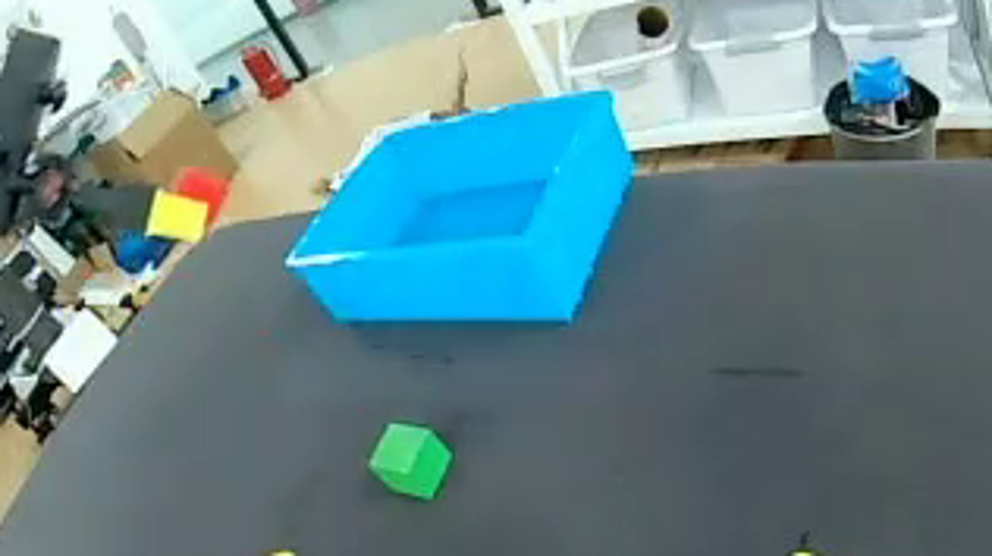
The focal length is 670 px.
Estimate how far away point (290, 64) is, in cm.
404.8
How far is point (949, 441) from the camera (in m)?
0.27
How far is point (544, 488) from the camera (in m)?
0.34
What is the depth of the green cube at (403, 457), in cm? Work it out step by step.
Real size ≈ 4.5 cm
Opposite edges: (373, 446), (447, 473)
Size in the image = sqrt((447 - 373)^2 + (473 - 446)^2) = 79 px
Depth = focal length * real size / size in the image = 670 * 4.5 / 79 = 38.2 cm
